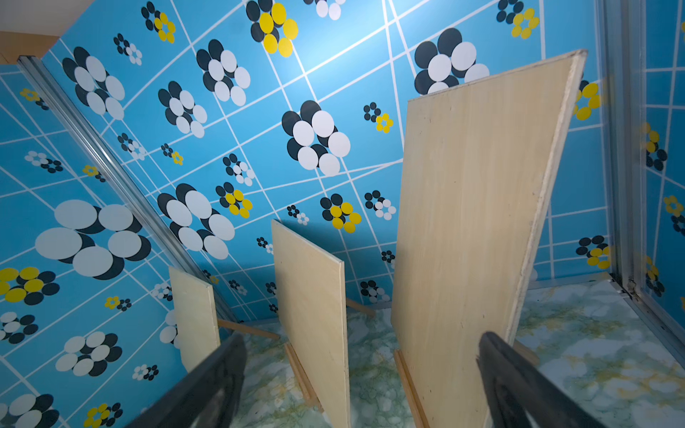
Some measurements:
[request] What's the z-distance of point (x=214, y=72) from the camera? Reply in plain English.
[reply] The depth at point (x=214, y=72) is 0.556 m.
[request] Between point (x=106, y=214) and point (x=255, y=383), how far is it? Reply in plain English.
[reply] The actual distance between point (x=255, y=383) and point (x=106, y=214) is close to 0.628 m.
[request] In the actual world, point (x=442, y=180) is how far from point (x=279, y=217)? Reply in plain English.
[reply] From point (x=442, y=180) to point (x=279, y=217) it is 0.506 m.
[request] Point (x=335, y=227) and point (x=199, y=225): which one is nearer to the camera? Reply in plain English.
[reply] Out of point (x=335, y=227) and point (x=199, y=225), closest to the camera is point (x=335, y=227).
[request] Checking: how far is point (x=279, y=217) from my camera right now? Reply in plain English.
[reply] Looking through the camera, point (x=279, y=217) is about 0.684 m away.
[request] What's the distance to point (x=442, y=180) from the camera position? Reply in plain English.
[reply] From where the picture was taken, point (x=442, y=180) is about 0.303 m away.
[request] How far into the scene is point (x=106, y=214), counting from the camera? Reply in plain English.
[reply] From where the picture was taken, point (x=106, y=214) is about 0.699 m away.
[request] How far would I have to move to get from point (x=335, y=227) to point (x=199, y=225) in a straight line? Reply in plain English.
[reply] The estimated distance from point (x=199, y=225) to point (x=335, y=227) is 0.468 m.
